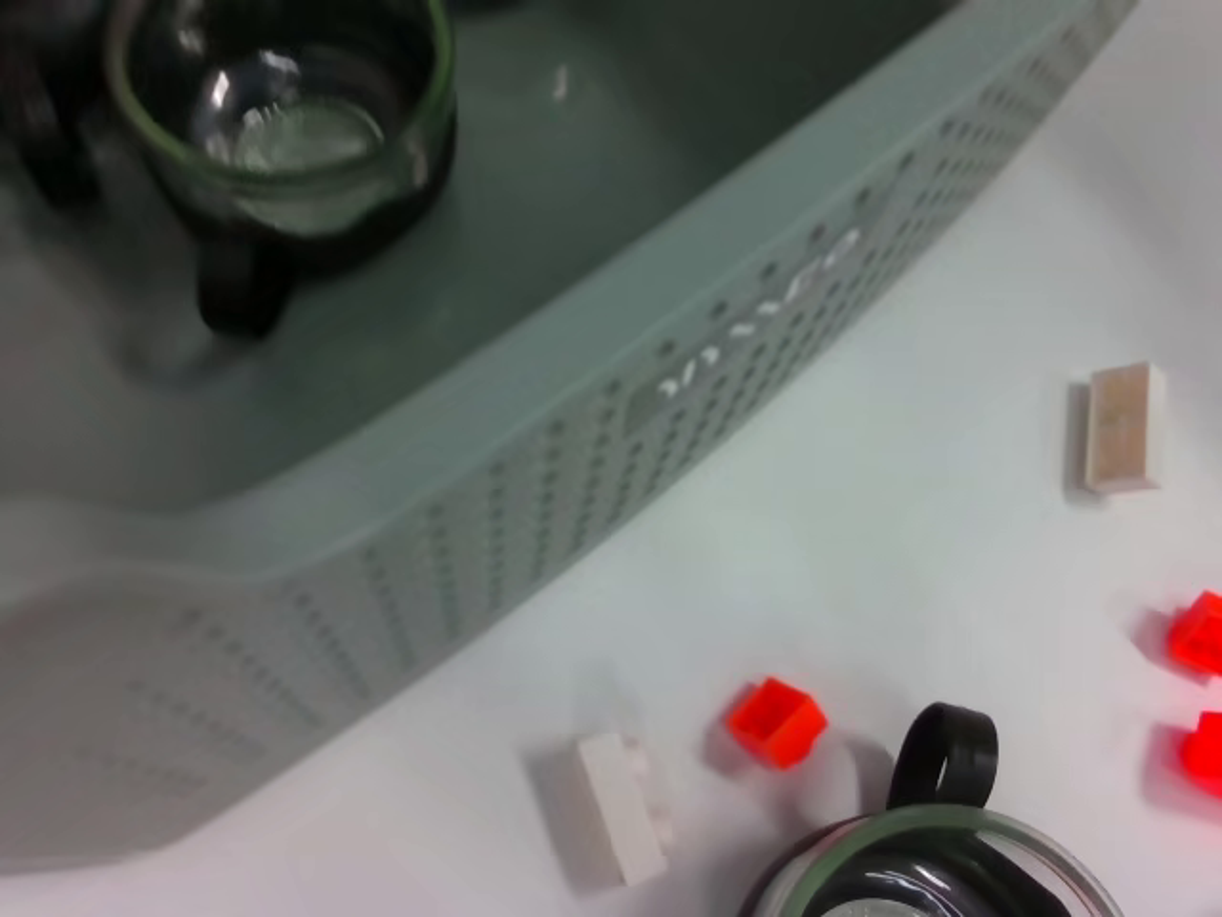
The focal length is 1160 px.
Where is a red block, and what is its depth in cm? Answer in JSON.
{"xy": [778, 725], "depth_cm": 25.7}
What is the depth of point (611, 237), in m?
0.306
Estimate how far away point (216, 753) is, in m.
0.190
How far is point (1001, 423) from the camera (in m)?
0.303
